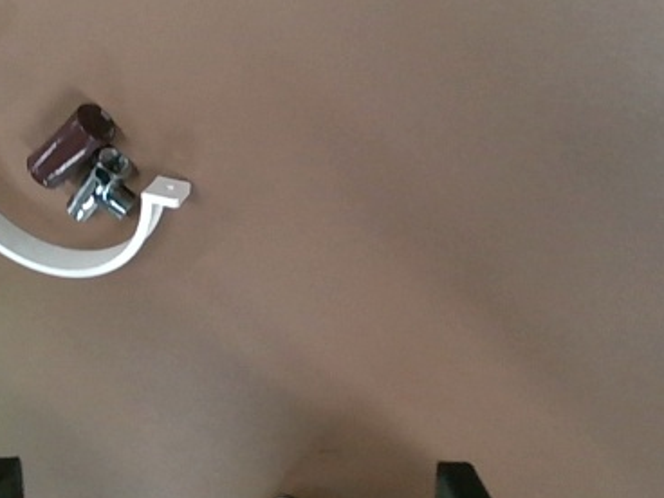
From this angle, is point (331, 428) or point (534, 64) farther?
point (331, 428)

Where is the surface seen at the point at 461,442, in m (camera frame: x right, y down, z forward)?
(0.101, 0.153, 0.566)

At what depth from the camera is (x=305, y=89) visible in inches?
16.28

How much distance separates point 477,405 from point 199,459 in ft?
0.848

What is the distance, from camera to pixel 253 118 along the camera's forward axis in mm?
429

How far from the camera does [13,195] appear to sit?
49.3 centimetres

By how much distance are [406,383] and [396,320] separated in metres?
0.062

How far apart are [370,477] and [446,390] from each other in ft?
0.414

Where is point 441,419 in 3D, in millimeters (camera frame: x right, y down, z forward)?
(84, 132, 554)

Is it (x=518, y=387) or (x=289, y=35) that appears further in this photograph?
(x=518, y=387)

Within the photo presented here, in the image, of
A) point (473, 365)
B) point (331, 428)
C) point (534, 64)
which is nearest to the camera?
point (534, 64)

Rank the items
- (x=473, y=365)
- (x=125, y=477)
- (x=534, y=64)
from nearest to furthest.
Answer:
(x=534, y=64) → (x=473, y=365) → (x=125, y=477)

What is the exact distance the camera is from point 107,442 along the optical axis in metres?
0.642

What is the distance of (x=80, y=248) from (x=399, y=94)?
26.5 centimetres

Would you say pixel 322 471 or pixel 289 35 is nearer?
pixel 289 35

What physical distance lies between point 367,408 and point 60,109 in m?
0.321

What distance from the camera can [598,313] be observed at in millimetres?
474

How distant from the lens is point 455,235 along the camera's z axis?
1.497ft

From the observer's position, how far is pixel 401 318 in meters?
0.502

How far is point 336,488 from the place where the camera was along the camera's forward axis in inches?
24.53

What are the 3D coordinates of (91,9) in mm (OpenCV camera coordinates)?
(-144, -143, 403)

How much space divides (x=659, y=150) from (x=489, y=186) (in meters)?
0.093

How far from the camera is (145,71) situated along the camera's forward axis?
42.1 cm
